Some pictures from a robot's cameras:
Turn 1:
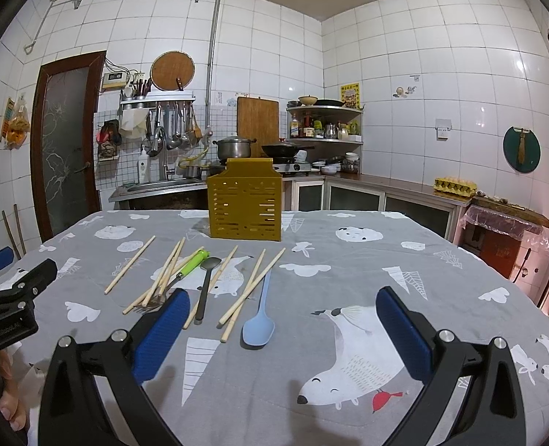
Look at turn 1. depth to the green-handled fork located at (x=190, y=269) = 33.6 centimeters
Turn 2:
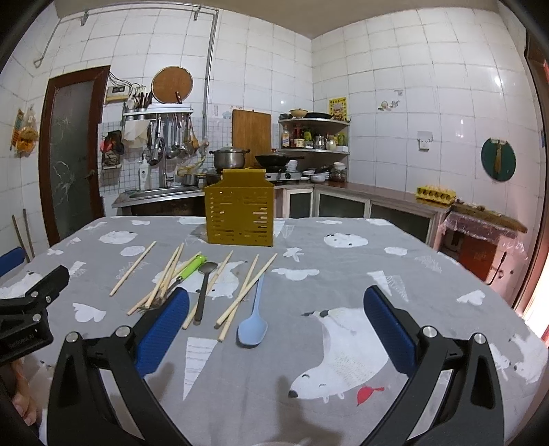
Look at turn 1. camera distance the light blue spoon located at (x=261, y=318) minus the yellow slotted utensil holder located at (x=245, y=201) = -21.3 centimeters
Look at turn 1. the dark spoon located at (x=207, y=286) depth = 29.3 centimeters
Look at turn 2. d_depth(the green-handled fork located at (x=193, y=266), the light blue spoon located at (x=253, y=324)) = 12.0 centimeters
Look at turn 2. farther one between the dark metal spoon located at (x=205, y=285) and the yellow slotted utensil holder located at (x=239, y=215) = the yellow slotted utensil holder
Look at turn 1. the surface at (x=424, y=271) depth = 31.6 centimeters
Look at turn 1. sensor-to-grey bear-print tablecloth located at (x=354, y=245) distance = 43.0 centimeters
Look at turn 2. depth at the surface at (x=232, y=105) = 174.2 centimeters
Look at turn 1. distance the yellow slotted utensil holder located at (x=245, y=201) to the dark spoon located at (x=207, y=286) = 20.5 centimeters
